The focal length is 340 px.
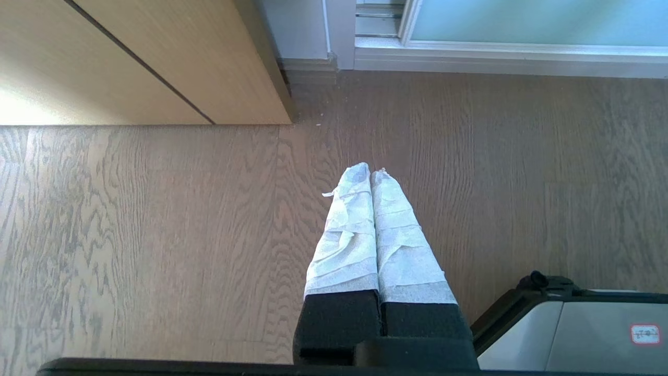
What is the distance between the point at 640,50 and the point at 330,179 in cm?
63.1

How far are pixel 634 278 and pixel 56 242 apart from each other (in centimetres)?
112.1

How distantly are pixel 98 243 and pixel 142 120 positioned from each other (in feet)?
0.839

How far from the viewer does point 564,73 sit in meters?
0.697

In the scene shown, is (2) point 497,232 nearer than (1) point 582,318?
No

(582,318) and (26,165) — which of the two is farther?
(26,165)

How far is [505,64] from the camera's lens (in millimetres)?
675

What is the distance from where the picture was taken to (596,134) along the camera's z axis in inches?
27.07

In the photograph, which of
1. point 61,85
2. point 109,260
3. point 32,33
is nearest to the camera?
point 32,33

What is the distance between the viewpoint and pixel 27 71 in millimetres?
472

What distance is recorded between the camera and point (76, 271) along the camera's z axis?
66.1 cm

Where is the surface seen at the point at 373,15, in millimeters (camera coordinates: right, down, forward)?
(74, -339, 653)

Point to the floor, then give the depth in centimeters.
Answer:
(157, 235), 66.2 centimeters

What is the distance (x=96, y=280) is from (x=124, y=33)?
49.6 cm

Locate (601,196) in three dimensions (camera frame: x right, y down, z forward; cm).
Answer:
(52.7, 0.8, 67.1)

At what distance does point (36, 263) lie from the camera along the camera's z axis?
2.182ft

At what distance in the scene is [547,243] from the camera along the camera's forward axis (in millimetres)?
659

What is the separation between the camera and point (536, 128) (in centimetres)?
69.2
